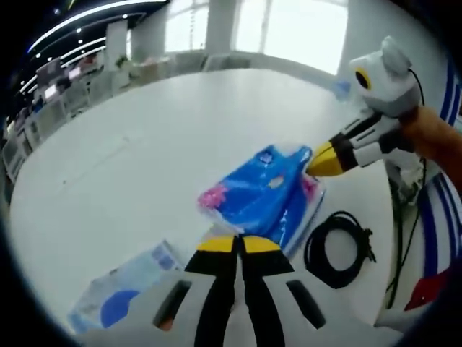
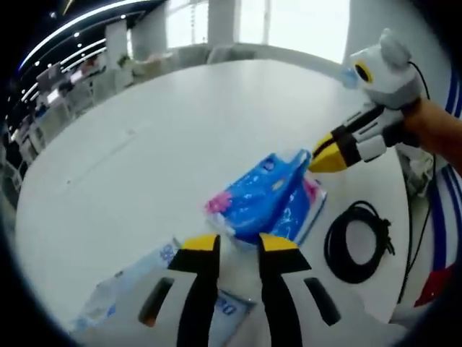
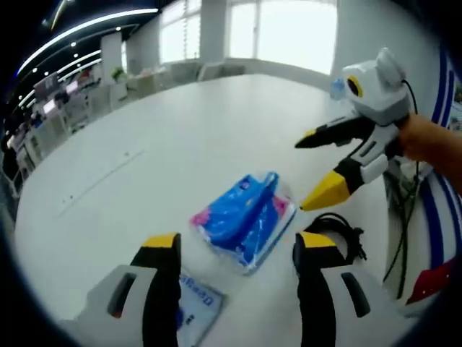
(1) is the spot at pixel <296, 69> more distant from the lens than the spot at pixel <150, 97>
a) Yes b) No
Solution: a
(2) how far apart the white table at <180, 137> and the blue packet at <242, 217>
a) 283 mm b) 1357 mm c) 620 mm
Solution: a
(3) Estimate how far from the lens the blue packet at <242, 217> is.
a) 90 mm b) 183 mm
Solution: b
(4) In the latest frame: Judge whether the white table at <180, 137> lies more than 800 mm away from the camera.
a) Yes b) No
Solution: b
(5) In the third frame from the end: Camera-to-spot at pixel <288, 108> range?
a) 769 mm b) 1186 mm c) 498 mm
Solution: c
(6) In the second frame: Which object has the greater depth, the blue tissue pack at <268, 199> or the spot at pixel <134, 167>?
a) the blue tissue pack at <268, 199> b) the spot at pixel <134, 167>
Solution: b
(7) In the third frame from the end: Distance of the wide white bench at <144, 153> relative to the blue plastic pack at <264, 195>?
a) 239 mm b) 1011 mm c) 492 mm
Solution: a
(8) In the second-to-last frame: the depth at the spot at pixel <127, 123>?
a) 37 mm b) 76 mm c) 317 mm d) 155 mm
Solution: c
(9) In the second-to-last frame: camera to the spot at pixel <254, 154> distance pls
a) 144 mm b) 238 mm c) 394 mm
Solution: b
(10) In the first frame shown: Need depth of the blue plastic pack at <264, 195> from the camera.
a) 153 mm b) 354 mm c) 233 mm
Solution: a
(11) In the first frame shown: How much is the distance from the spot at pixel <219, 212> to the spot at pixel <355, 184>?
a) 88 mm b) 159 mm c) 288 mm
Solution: c
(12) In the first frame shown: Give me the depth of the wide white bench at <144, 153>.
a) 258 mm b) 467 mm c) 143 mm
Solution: a
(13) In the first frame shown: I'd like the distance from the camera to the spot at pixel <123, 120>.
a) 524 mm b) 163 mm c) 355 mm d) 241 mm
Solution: c
